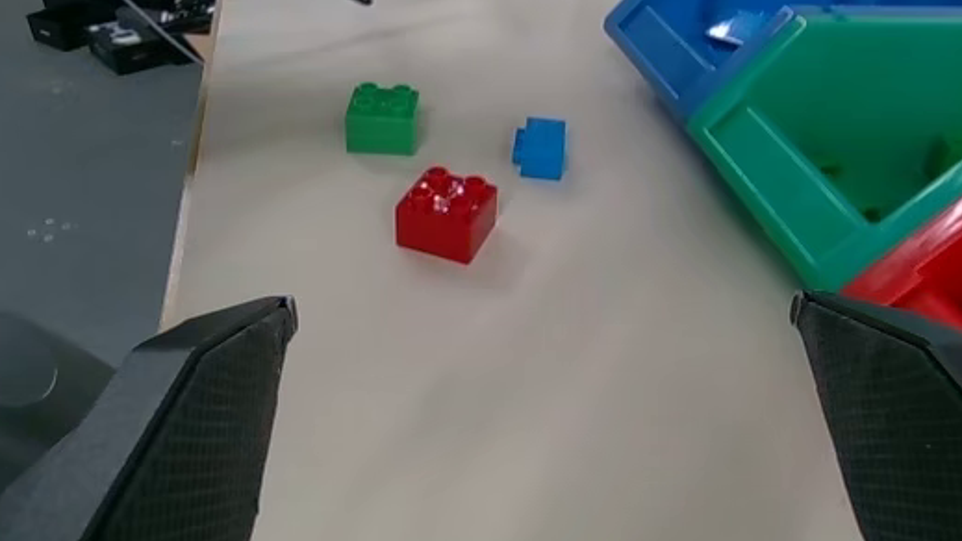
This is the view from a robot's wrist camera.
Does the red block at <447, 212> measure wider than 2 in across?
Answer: no
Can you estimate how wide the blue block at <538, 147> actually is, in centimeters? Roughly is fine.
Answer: 2
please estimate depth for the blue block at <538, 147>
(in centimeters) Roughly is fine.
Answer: 33
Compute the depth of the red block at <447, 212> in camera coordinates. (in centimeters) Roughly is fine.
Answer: 27
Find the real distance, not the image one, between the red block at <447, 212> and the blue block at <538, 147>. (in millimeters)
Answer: 73
